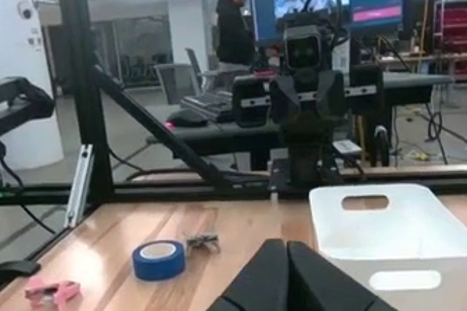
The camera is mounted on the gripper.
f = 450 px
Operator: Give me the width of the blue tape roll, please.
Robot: 6.1 centimetres wide.
